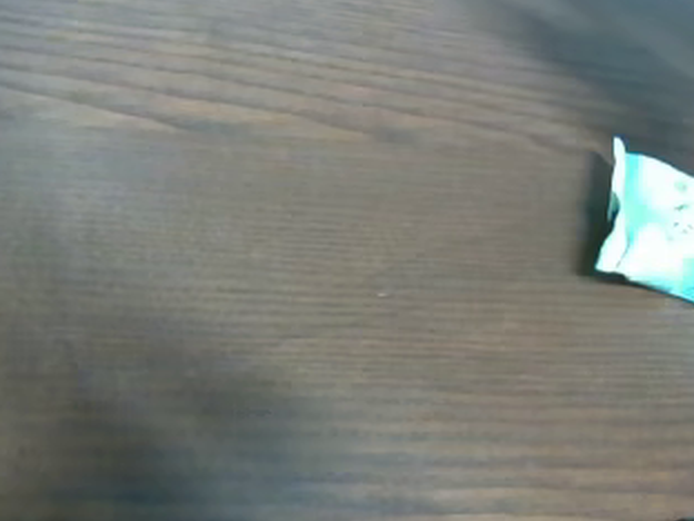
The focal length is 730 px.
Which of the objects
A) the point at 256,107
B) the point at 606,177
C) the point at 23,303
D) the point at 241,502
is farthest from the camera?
the point at 606,177

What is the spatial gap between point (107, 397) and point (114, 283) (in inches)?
1.72

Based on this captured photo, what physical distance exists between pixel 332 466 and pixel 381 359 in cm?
4.5

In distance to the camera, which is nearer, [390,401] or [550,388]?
[390,401]

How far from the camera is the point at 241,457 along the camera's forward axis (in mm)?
215

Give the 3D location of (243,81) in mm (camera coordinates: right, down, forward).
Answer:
(-47, -80, 327)

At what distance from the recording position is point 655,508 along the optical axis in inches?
9.52

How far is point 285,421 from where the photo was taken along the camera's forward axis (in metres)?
0.227

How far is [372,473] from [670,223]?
6.90 inches

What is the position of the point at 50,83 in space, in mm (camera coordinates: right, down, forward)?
(-124, -73, 296)

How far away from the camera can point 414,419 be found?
0.240m

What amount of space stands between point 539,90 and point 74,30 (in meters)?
0.227

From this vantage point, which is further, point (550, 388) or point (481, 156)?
point (481, 156)

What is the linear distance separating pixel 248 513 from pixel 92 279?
96 mm

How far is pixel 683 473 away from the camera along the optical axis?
25.4 centimetres

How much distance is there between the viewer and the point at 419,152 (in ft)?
1.068

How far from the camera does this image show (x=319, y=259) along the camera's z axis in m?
0.273

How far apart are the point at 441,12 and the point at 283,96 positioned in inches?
4.98

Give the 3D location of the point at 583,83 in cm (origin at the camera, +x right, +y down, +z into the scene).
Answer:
(12.4, -9.2, 39.5)

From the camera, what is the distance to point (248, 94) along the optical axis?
12.69 inches

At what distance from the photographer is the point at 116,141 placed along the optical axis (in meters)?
0.285

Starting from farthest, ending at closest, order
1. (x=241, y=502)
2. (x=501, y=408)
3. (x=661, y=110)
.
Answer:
(x=661, y=110) > (x=501, y=408) > (x=241, y=502)

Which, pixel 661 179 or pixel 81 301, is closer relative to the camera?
pixel 81 301
